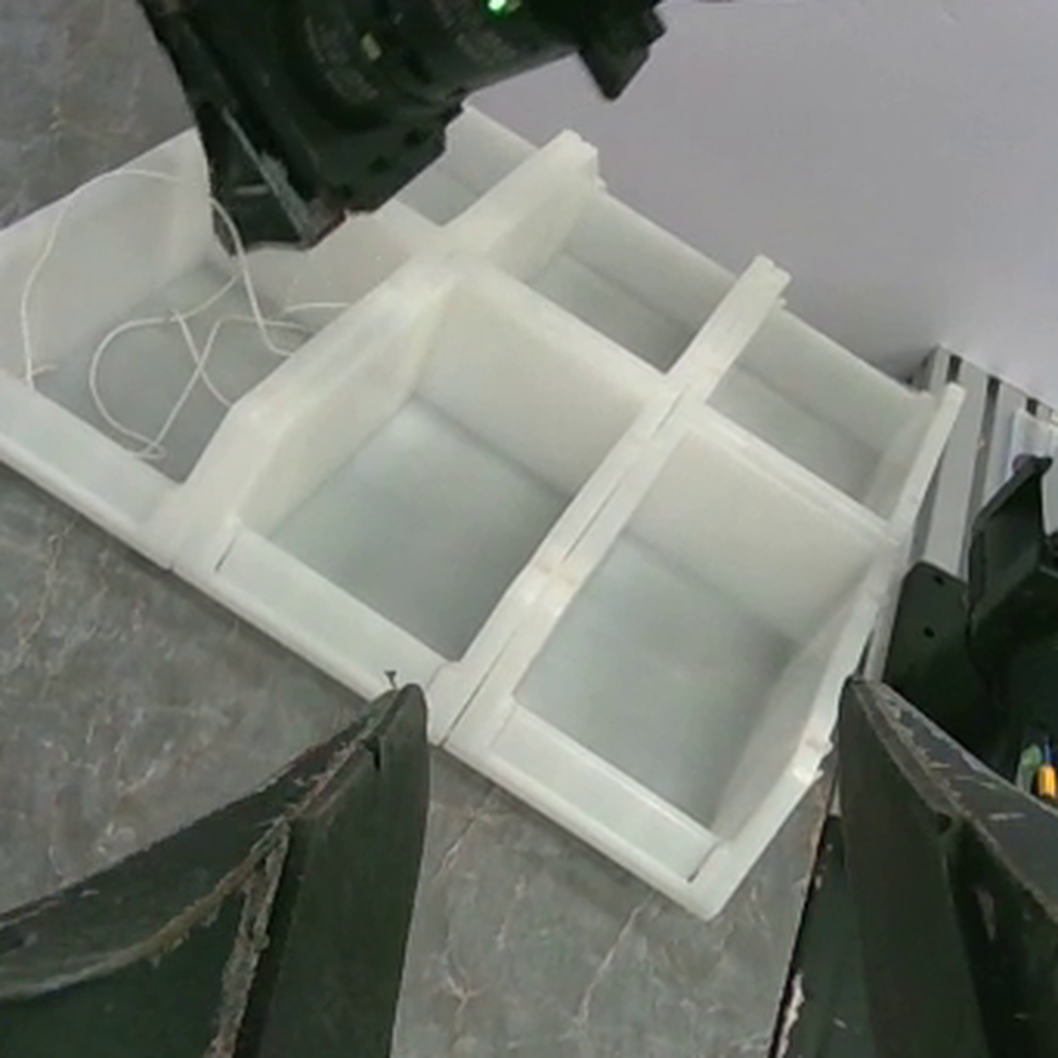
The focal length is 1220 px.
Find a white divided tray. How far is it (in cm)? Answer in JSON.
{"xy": [521, 462], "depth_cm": 58.4}
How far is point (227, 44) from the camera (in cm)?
37.8
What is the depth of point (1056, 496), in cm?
47.5
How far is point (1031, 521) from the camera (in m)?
0.49
